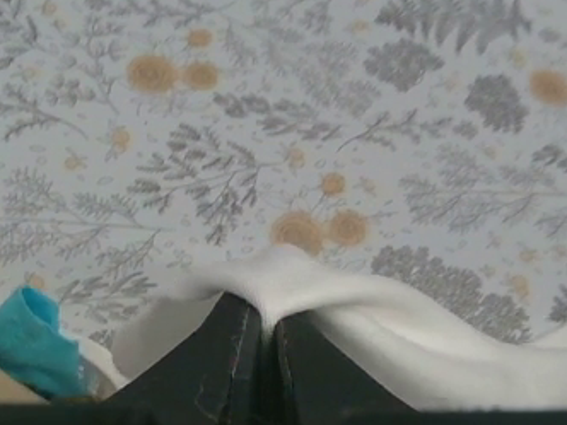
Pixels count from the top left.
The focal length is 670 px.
- is the camera less than 20 cm away from the surface at (538,265)
- no
- is the camera less than 90 cm away from the surface at (545,236)
- yes
- is the camera less than 2 cm away from the surface at (492,415)
- no
- is the camera less than 110 cm away from the surface at (407,123)
- yes
- is the camera less than 100 cm away from the surface at (7,267)
- yes
- is the camera less than 41 cm away from the surface at (357,67)
- no
